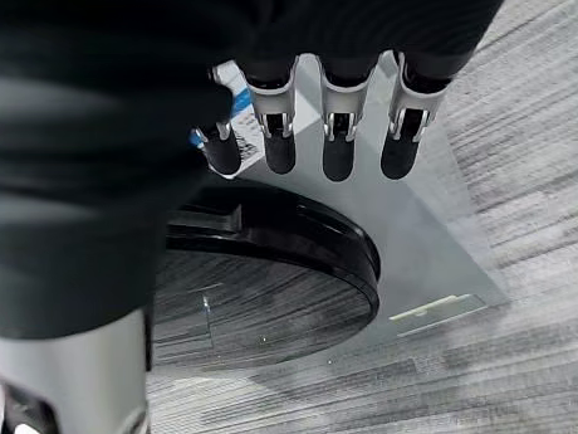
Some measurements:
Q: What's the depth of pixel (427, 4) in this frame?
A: Around 0.066 metres.
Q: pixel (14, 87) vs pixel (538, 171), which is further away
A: Pixel (538, 171).
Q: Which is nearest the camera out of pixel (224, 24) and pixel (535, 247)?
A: Pixel (224, 24).
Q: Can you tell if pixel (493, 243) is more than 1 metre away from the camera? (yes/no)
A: No.
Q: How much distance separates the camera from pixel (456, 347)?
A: Around 0.551 metres.
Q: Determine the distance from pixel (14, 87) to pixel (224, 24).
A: Around 0.025 metres.
